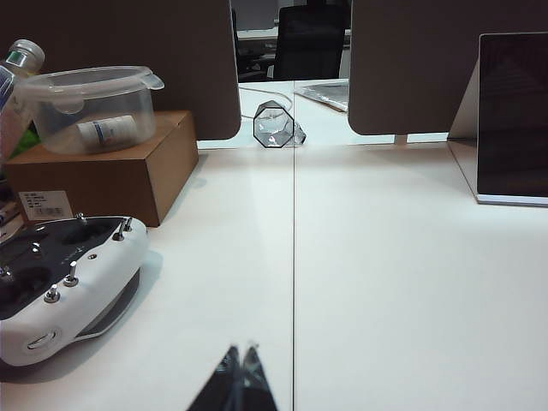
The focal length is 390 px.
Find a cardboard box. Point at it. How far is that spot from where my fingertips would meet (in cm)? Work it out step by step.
Where the fingertips would meet: at (243, 362), depth ~ 9.5 cm
Cardboard box: at (135, 181), depth ~ 45.6 cm
Ahead = object depth - fingertip depth = 45.6 - 9.5 = 36.1 cm
Right of the fingertips ~ -16.1 cm
Down from the fingertips ~ -6.7 cm
Straight-line distance = sqrt(ahead**2 + right**2 + down**2) = sqrt(36.1**2 + (-16.1)**2 + (-6.7)**2) = 40.1 cm
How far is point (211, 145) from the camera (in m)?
0.759
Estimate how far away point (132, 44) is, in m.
0.614
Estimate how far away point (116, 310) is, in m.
0.334
